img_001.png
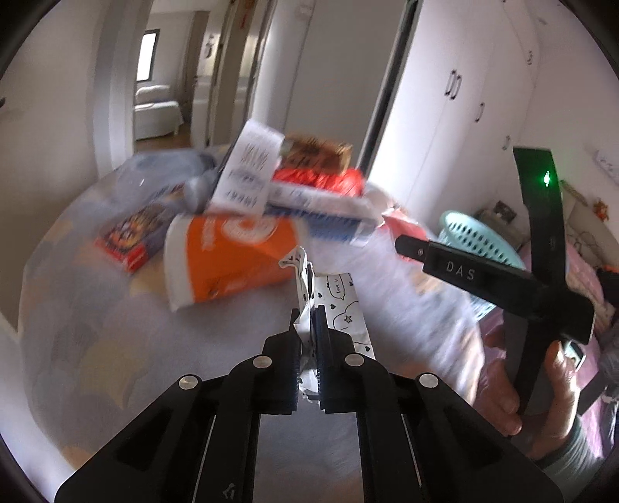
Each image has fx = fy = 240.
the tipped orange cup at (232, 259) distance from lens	0.163 m
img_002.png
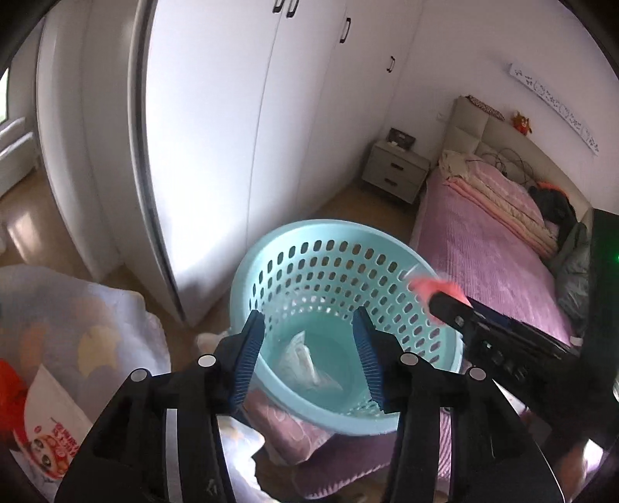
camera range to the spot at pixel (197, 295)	0.737 m
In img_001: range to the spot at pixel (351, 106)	0.683 m
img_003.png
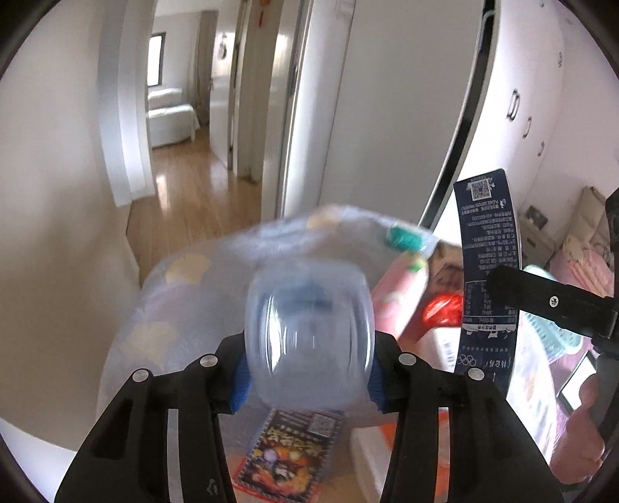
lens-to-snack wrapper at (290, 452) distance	0.121 m
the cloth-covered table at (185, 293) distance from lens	0.214 m
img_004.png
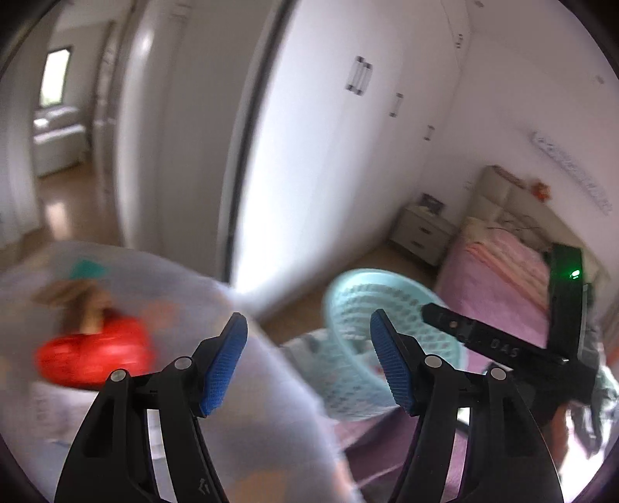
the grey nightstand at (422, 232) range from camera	1.850 m
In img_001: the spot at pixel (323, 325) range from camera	0.099 m
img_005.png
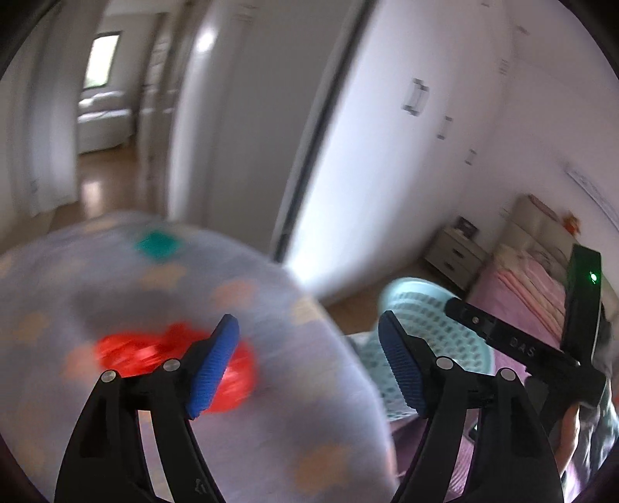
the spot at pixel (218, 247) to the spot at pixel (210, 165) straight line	0.800 m
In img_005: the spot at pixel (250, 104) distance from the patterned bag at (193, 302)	0.718 m
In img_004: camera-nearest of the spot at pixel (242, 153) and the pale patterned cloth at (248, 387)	the pale patterned cloth at (248, 387)
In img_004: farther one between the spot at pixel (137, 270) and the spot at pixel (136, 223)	the spot at pixel (136, 223)
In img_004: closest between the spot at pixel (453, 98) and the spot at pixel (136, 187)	the spot at pixel (136, 187)
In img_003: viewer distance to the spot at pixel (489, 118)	0.441 m
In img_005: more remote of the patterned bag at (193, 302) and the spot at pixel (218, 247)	the spot at pixel (218, 247)
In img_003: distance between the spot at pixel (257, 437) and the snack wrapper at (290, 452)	0.027 m
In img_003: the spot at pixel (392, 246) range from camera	0.319 m
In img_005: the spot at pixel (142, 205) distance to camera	1.552 m
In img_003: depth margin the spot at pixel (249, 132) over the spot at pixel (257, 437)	1.628 m
